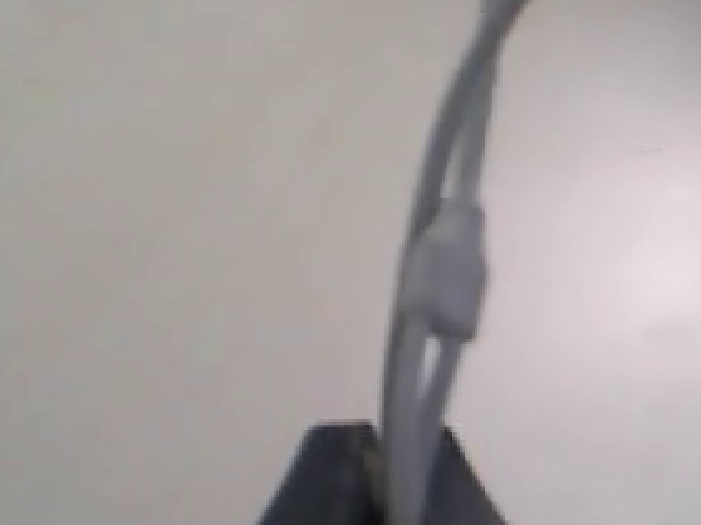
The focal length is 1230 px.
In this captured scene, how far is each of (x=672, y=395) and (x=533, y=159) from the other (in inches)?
5.92

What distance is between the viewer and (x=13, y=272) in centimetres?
43.2

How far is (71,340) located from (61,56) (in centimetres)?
22.1

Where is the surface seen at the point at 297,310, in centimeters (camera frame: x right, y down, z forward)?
(-1.8, 1.6, 41.7)

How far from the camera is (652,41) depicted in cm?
61.0

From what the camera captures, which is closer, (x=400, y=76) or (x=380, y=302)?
(x=380, y=302)

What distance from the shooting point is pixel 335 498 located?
0.327ft

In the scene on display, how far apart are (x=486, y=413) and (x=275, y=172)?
0.159 meters

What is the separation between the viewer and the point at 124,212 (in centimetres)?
46.6

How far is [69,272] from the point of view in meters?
0.433

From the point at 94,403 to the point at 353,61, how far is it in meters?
0.259

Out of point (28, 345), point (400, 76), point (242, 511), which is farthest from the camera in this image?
point (400, 76)

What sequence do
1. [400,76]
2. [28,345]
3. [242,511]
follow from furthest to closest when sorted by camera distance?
[400,76]
[28,345]
[242,511]

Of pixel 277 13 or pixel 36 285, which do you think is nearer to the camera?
pixel 36 285

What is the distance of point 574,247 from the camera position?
45.3 centimetres

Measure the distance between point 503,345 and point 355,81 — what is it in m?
0.201

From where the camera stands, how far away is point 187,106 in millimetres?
538

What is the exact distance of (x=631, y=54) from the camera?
598mm

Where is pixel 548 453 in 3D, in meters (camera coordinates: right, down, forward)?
(0.058, 0.055, 0.362)

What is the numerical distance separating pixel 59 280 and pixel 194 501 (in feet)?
0.387

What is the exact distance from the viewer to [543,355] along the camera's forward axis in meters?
0.400

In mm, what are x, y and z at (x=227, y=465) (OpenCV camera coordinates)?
(-35, 57, 355)

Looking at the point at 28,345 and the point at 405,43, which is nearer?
the point at 28,345
